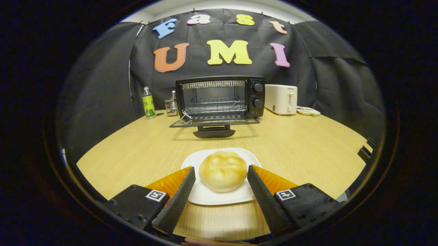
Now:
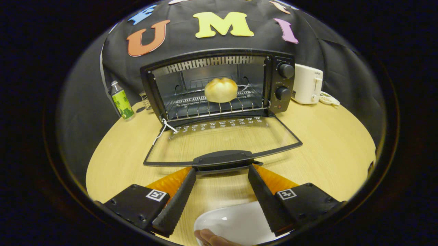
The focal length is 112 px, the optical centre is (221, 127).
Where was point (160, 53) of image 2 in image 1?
[181, 73]
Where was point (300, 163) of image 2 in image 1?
[264, 139]
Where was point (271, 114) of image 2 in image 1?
[251, 117]
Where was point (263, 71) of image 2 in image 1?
[244, 89]
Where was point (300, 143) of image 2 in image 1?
[258, 123]
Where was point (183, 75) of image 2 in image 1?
[196, 92]
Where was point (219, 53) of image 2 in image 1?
[220, 78]
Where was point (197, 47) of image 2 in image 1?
[207, 73]
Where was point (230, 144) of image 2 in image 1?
hidden
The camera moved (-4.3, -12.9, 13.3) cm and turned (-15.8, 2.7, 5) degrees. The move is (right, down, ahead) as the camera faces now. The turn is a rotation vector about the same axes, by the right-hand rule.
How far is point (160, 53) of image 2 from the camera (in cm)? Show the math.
Match in image 1: (181, 73)
Lens distortion: too large to triangulate
Estimated depth ~ 40.6 cm
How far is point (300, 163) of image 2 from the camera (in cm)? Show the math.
Match in image 1: (264, 139)
Lens distortion: too large to triangulate
Estimated depth ~ 15.9 cm
